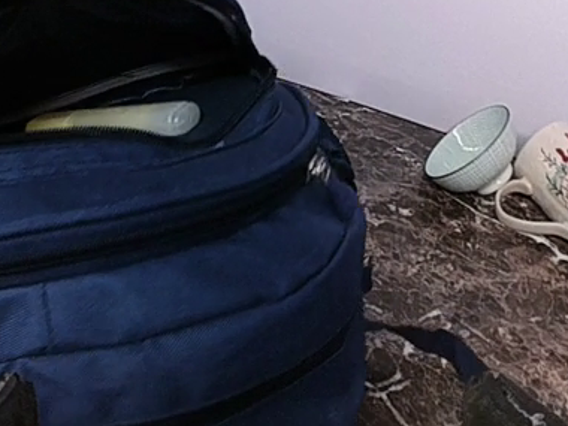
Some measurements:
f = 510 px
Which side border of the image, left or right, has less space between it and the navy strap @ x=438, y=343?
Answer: Right
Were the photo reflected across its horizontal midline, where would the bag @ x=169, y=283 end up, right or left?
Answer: Left
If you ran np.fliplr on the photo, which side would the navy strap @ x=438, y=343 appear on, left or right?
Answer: Left
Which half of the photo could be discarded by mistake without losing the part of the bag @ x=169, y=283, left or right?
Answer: Right
